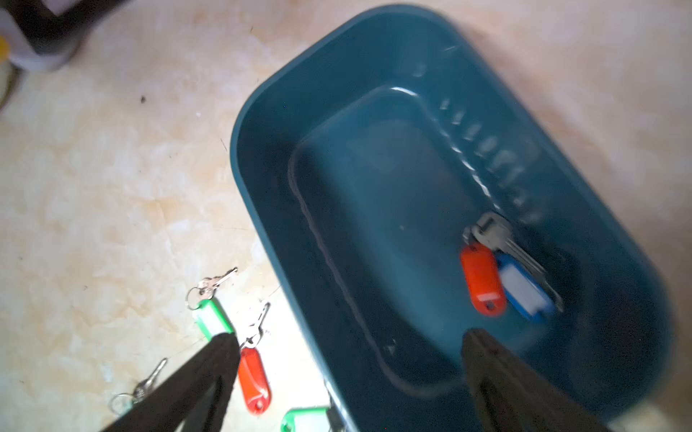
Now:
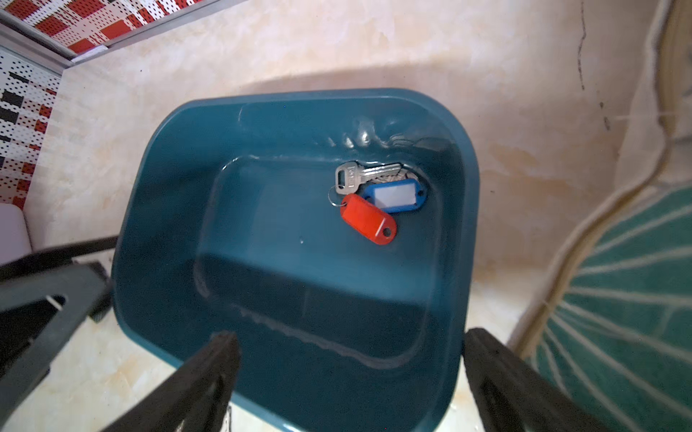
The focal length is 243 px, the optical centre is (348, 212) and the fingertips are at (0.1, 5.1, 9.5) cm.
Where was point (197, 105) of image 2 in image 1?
[423, 15]
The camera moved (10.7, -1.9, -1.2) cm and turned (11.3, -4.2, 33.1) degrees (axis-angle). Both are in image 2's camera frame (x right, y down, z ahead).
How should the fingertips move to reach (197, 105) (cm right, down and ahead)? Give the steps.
Same point in image 1: (423, 15)
Lens distortion: small
Without the rotation = (423, 15) rotated by (-11.3, 4.2, -33.1) degrees = (337, 69)
Parallax in x = 337 − 197 = 140 px
Pixels from centre = 337 − 348 = -11 px
Depth = (focal length × move right − pixels from centre × move ahead) ÷ parallax = (243 × 10.7 − (-11) × (-1.2)) ÷ 140 = (2600.1 − 13.2) ÷ 140 = 2586.9 ÷ 140 = 18.5 cm
Right of the camera ≈ -11.6 cm
Down from the camera ≈ -7.6 cm
Offset = (right, down, depth) − fingertips = (-11.6, -7.6, 18.5) − (0.1, 5.1, 9.5) = (-11.7, -12.7, 9.0) cm
Would closing now pinch that exact spot? no
